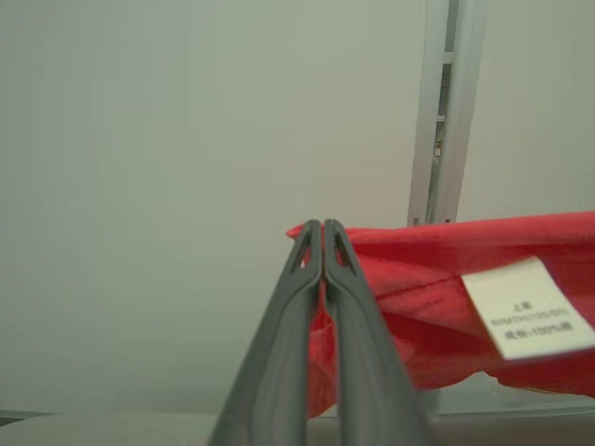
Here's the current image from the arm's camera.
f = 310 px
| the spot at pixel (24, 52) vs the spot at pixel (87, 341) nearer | The spot at pixel (24, 52). |
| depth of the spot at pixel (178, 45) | 400 mm. |
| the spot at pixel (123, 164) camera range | 452 mm. |
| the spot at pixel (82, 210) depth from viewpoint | 477 mm. |
